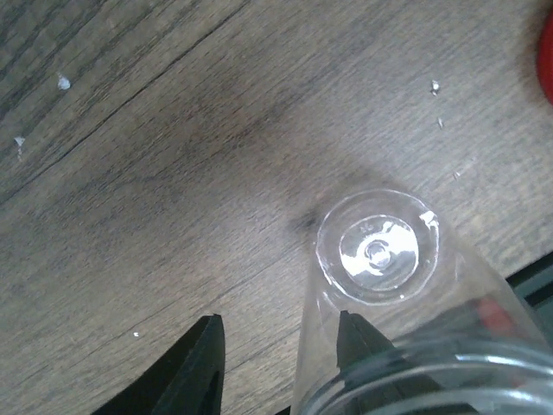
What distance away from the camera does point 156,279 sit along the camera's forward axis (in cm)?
17.0

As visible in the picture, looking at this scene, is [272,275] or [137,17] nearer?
[137,17]

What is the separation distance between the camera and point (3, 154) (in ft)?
0.489

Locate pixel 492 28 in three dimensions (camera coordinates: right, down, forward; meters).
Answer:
(0.087, -0.074, 0.136)

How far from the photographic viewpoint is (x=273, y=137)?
14.9cm

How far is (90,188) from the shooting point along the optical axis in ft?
0.507

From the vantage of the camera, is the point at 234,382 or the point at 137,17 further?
the point at 234,382

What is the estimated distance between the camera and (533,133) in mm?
150

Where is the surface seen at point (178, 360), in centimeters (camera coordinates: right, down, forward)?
(-2.0, 2.9, 6.5)

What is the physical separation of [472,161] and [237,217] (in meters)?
0.111

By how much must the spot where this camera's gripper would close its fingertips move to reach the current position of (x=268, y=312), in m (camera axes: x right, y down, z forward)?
(-0.007, 0.019, 0.082)

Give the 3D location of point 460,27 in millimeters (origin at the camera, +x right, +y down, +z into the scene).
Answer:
(73, -74, 136)

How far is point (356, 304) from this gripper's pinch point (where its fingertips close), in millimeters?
79

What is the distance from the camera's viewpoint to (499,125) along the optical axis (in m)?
0.148

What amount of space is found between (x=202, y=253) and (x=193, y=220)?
0.057 feet

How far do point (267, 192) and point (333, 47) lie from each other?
0.067m

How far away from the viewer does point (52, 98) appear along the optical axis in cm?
14.2

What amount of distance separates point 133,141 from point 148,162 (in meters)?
0.011

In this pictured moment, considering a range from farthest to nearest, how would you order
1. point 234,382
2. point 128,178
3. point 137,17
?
1. point 234,382
2. point 128,178
3. point 137,17

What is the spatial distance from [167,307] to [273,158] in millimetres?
95

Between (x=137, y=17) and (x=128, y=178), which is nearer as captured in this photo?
(x=137, y=17)

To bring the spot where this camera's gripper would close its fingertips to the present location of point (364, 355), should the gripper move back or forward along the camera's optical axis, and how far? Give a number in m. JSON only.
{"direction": "back", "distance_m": 0.026}

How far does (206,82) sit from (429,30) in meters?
0.094

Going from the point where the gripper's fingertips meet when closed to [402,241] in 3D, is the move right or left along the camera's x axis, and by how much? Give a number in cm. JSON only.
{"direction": "right", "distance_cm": 5.5}

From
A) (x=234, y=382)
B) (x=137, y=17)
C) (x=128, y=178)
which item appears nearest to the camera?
(x=137, y=17)

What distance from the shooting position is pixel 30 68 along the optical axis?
0.138 meters

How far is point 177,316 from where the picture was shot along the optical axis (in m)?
0.177
